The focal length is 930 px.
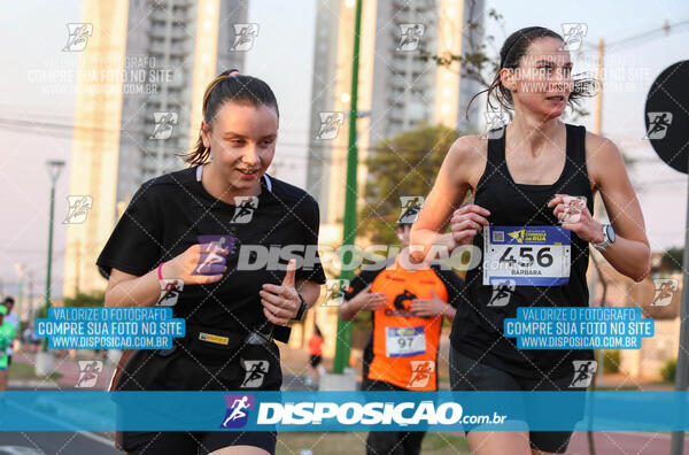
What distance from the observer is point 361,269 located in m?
6.39

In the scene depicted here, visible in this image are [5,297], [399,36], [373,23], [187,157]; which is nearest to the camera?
[187,157]

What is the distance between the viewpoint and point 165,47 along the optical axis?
47.7 metres

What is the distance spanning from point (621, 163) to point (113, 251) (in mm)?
1735

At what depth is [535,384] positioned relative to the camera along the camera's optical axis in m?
3.04

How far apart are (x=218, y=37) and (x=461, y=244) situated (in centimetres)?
3390

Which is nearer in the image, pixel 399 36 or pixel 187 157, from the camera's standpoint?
pixel 187 157

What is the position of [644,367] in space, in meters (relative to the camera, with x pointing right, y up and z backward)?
(8.94, -4.15, -27.56)

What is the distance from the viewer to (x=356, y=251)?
29.2 ft

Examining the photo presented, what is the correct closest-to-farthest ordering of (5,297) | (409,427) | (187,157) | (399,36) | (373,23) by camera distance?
(187,157) < (409,427) < (399,36) < (5,297) < (373,23)

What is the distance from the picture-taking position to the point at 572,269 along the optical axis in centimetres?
319

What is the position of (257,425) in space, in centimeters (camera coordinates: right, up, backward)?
(-27, -62, -292)

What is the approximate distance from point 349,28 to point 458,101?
10.0 metres

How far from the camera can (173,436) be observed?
9.38ft

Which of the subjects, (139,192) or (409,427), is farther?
(409,427)

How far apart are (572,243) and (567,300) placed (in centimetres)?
21

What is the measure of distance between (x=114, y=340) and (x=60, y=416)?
901 cm

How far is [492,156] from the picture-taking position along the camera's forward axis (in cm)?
322

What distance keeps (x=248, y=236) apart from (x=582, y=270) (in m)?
1.16

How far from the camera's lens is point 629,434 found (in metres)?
12.6

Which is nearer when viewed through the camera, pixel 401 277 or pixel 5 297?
pixel 401 277

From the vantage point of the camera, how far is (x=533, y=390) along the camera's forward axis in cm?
305

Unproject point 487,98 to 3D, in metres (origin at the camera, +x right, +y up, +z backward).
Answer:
(0.55, 0.50, -3.56)
